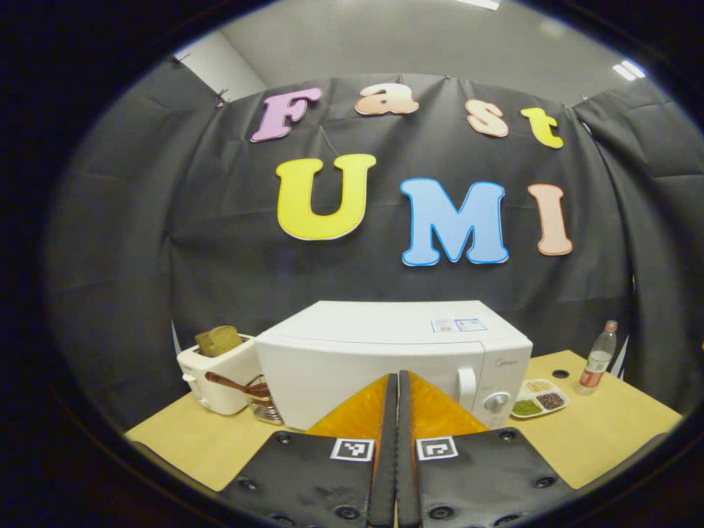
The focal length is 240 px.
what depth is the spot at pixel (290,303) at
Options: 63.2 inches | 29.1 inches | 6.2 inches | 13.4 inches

29.1 inches

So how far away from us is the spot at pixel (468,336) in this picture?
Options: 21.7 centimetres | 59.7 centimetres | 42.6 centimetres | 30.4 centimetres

30.4 centimetres

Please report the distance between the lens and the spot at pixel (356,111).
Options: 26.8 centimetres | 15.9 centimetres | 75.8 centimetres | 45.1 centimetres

75.8 centimetres

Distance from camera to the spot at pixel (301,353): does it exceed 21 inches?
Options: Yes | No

No

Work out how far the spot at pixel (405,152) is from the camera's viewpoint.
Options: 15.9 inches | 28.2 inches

28.2 inches

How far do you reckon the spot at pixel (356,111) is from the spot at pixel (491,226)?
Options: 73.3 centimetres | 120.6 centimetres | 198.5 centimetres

73.3 centimetres

